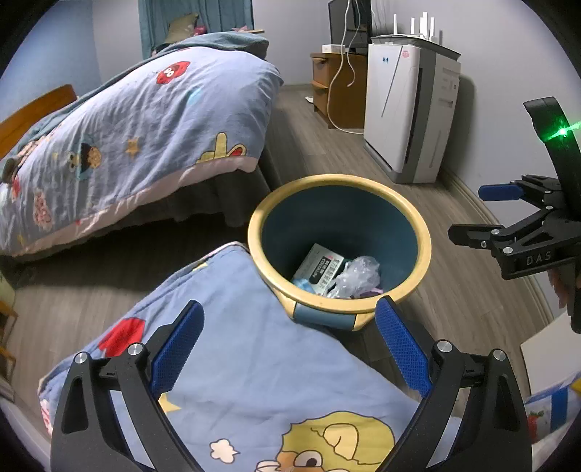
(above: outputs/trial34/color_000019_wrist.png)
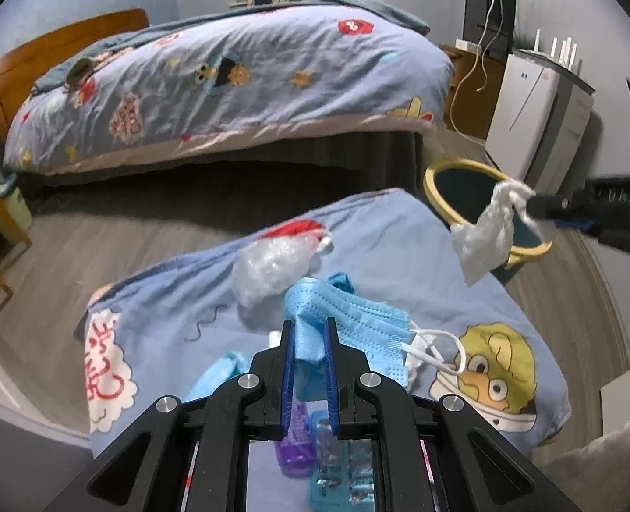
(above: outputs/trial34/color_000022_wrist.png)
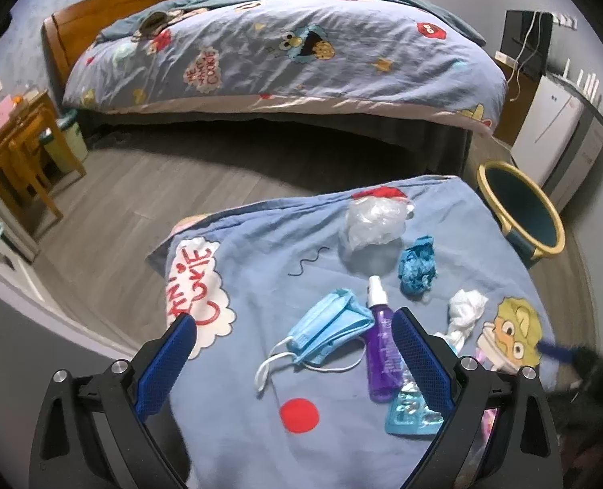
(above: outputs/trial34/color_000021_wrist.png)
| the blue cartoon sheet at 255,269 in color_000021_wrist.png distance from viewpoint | 28.0 centimetres |
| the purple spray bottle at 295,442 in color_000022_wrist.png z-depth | 17.4 centimetres |
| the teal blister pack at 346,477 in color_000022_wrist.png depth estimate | 15.9 centimetres |
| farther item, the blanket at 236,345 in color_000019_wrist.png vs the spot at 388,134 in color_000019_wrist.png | the spot at 388,134 in color_000019_wrist.png |
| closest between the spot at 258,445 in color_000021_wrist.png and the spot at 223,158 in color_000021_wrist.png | the spot at 258,445 in color_000021_wrist.png |
